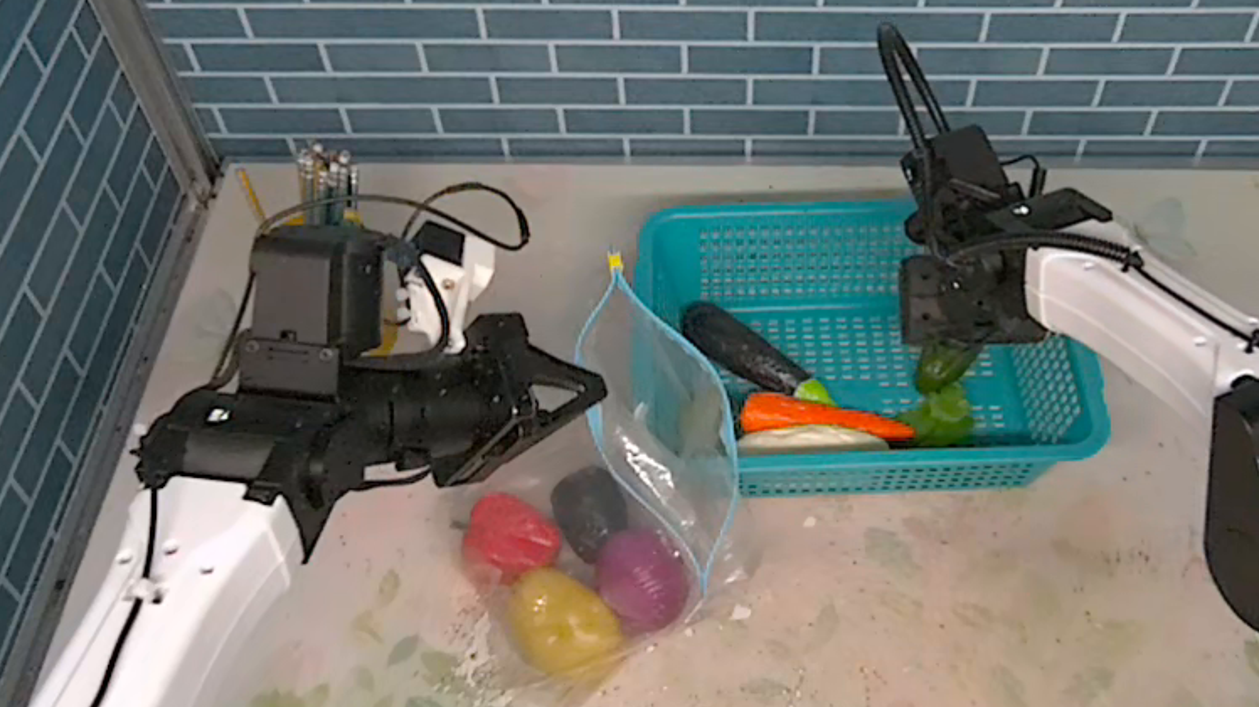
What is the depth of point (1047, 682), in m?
0.904
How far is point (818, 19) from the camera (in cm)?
113.9
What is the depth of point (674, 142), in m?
1.257
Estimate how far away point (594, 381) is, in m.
0.762
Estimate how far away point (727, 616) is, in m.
0.933
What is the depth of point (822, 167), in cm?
124.4
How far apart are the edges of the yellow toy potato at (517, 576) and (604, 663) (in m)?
0.087
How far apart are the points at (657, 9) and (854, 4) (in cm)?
17.9
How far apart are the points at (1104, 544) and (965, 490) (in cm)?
11.6
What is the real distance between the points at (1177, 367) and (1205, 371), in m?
0.026
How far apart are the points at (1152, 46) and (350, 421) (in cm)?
86.4
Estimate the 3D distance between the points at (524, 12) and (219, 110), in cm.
34.2
